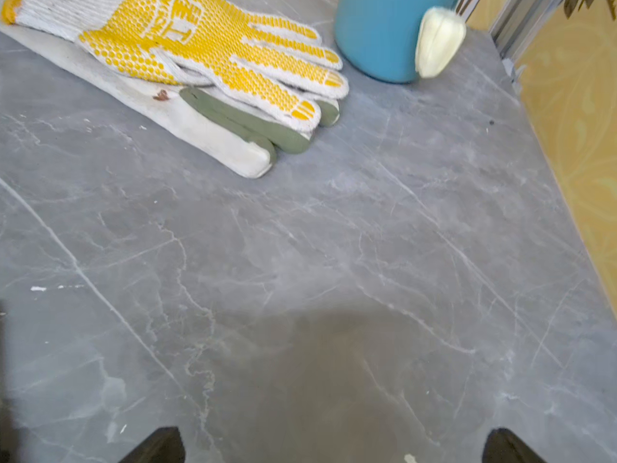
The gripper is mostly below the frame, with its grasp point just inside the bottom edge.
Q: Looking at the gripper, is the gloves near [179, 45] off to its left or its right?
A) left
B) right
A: A
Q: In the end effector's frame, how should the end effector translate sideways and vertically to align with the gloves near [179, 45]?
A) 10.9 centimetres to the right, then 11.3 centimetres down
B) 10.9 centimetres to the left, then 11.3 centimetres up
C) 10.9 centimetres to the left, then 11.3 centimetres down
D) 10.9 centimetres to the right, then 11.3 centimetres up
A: B
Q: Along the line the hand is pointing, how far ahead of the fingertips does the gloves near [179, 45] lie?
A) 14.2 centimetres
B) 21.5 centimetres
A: B
